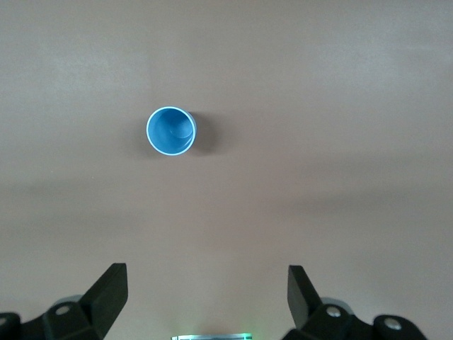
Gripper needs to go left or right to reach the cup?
With respect to the fingers, the cup is located on the left.
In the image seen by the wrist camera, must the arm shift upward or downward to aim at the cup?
Going by the hand-eye camera, the hand must shift toward the cup up.
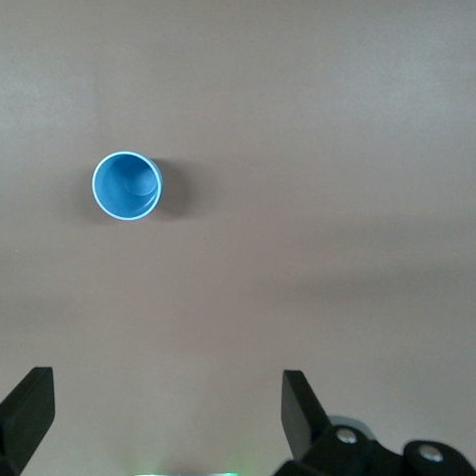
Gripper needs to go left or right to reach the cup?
With respect to the fingers, the cup is located on the left.
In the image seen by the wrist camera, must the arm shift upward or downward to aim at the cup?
Going by the hand-eye camera, the hand must shift toward the cup up.
